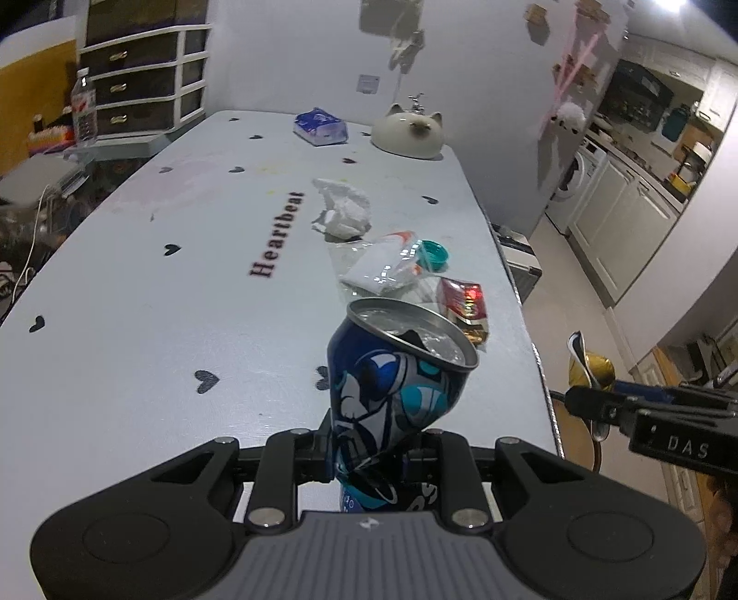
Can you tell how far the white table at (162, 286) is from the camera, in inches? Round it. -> 14 inches.
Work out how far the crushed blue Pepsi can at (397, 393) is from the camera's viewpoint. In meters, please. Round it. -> 0.10 meters.
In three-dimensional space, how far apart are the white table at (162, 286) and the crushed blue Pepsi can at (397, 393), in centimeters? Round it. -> 36 centimeters.
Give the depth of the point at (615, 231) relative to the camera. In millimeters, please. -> 1799 millimeters.
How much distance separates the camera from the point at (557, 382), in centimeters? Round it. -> 141 centimeters.
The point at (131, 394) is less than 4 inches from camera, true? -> No.
